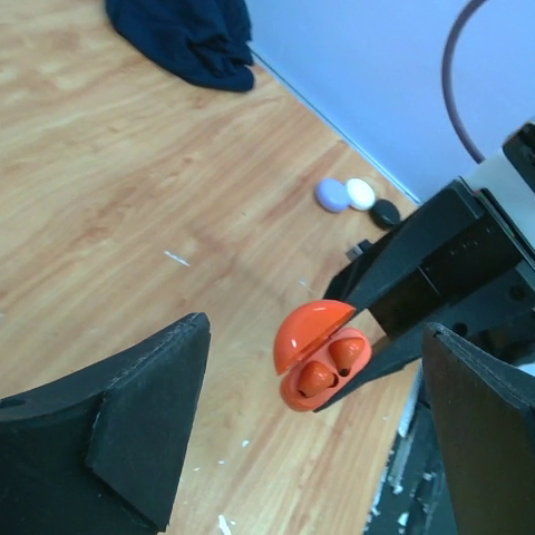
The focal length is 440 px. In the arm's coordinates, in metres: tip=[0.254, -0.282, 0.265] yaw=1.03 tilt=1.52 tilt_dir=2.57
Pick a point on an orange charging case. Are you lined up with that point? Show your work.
Orange charging case: at (320, 356)
Where the gripper would land if lowered straight down: (148, 466)
Error right in the image: about 0.027 m
Error up in the image: about 0.013 m
Image right, in the arm's axes = (cos(yaw), sin(yaw)) = (cos(1.03), sin(1.03)) = (0.515, 0.857)
Image up, in the arm's axes = (-sin(yaw), cos(yaw)) = (-0.857, 0.515)
Move = error right * image right + error up * image up = 0.027 * (0.515, 0.857) + 0.013 * (-0.857, 0.515) = (0.003, 0.030) m
Goal = tip + move = (0.254, -0.282) + (0.003, 0.030) = (0.257, -0.252) m
Distance to move = sqrt(0.003^2 + 0.030^2) = 0.030 m
Lined up (within 0.02 m)? 0.030 >= 0.02, so no
